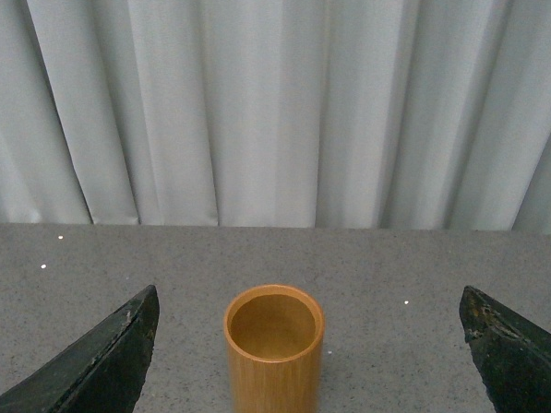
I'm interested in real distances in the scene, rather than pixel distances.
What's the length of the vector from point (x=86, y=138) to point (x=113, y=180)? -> about 7.9 cm
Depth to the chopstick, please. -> I can't find the chopstick in this picture.
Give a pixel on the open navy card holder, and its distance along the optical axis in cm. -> I'd need a view that shows the open navy card holder, and this one doesn't.
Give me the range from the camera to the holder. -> about 25.6 cm
